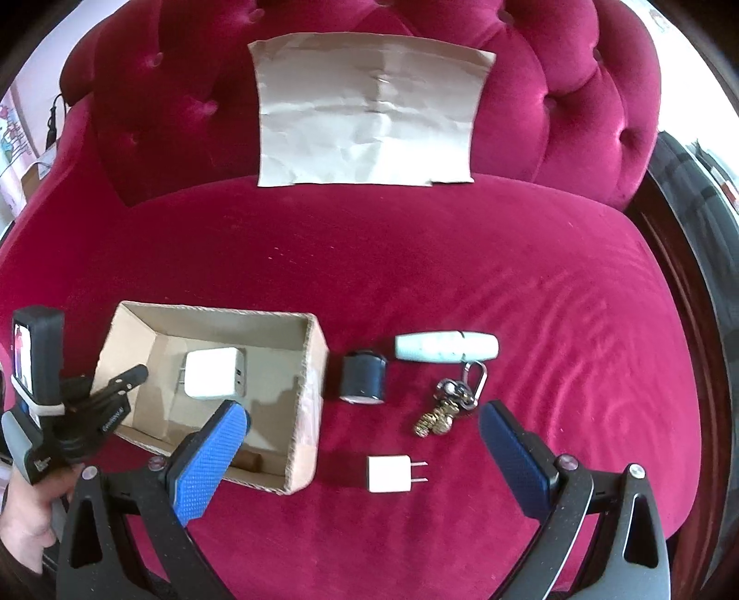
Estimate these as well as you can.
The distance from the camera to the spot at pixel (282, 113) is thirty centimetres.
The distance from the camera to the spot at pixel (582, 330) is twenty-four centimetres.
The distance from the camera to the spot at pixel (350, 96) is twenty-nine centimetres.
